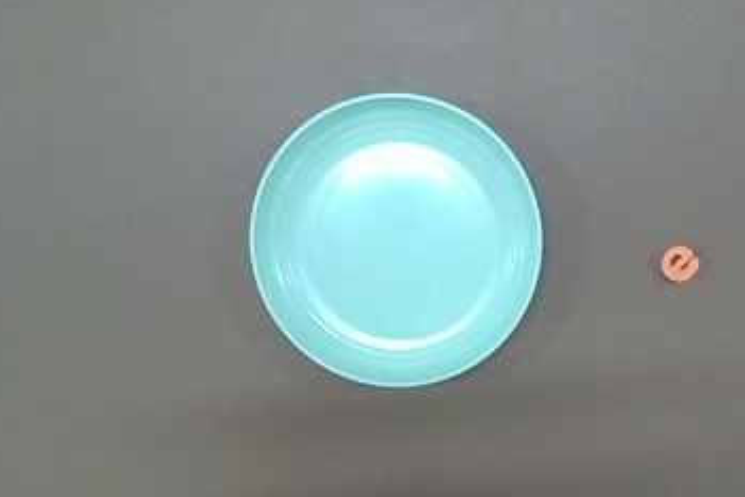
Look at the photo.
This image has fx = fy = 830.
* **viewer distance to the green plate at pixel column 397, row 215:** 569 millimetres
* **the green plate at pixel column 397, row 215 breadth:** 195 millimetres
